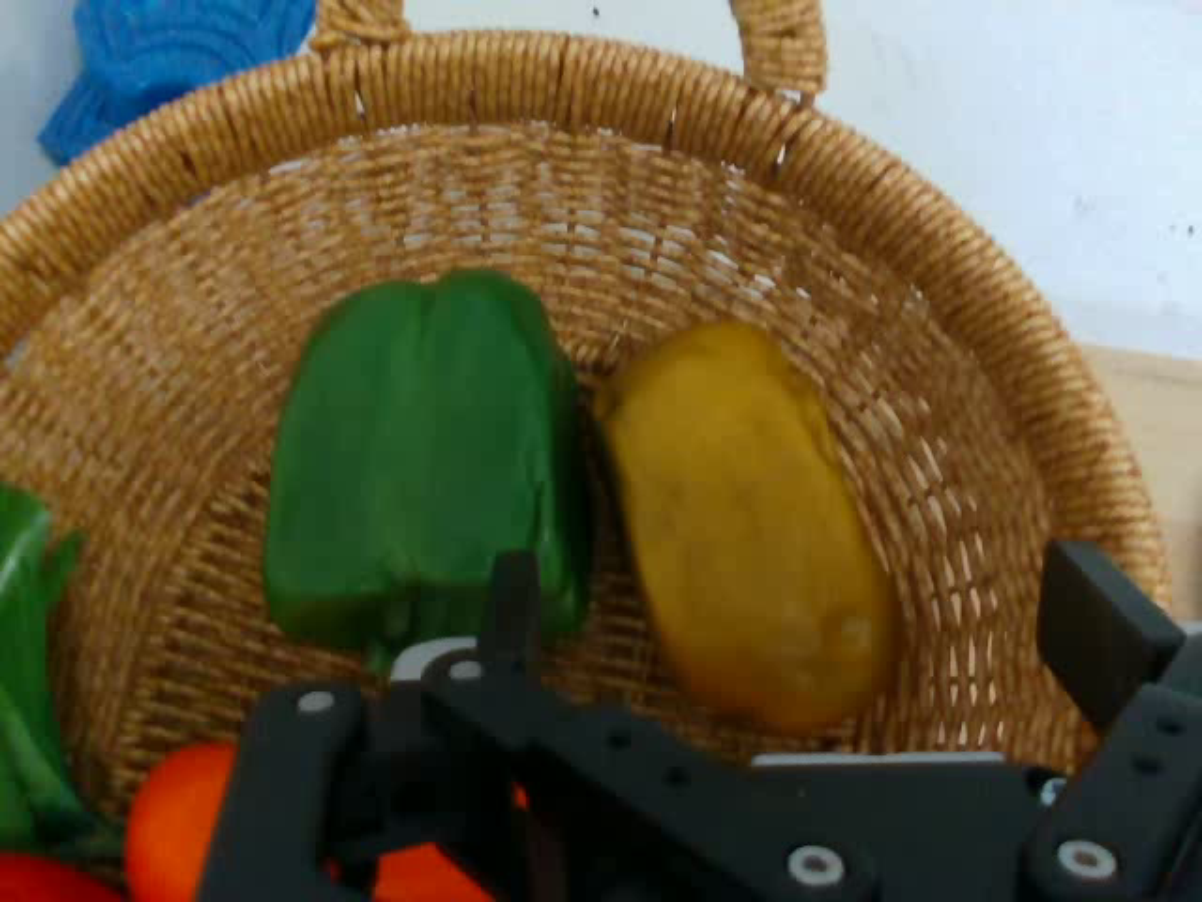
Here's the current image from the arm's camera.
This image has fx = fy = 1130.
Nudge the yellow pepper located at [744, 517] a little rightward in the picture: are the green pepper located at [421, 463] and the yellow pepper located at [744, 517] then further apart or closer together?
Further apart.
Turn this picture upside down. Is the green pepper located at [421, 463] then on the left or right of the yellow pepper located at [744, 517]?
Right.
